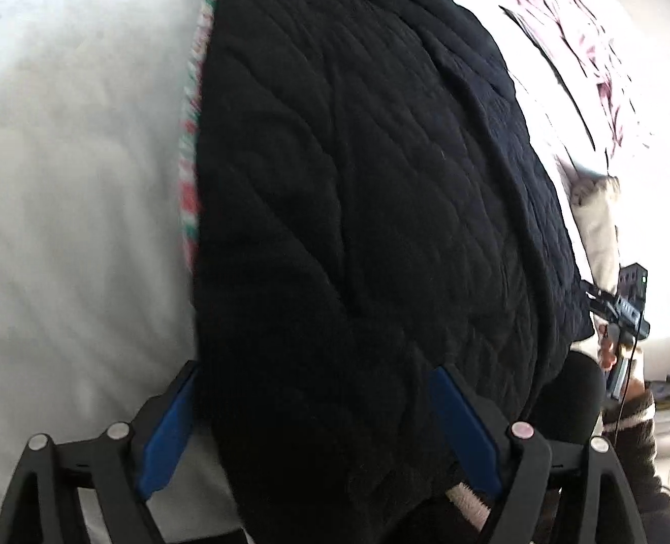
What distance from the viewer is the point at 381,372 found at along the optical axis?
0.381 feet

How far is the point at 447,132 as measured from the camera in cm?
20.3

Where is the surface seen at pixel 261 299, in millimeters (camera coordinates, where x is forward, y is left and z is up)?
(101, 24, -9)

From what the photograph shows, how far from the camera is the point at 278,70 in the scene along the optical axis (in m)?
0.121

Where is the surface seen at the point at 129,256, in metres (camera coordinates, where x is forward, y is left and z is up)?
(0.095, 0.074, 0.007)

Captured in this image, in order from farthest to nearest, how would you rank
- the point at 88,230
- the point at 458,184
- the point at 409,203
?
the point at 458,184
the point at 409,203
the point at 88,230

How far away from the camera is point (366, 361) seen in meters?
0.114

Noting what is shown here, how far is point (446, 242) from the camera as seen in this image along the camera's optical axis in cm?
15.8

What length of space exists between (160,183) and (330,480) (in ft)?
0.423

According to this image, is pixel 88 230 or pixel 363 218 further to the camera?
pixel 363 218

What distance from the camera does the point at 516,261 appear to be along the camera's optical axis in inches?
8.52

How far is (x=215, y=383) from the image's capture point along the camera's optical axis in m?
0.095

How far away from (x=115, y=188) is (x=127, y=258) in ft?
0.093

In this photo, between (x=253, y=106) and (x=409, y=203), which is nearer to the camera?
(x=253, y=106)

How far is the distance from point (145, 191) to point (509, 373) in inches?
8.94

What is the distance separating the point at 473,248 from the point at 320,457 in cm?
14.2

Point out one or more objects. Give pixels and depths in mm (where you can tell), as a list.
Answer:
- fuzzy striped sleeve [637, 412]
- white sheet [52, 193]
- long black quilted coat [357, 193]: 131 mm

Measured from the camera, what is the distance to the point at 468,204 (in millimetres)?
185
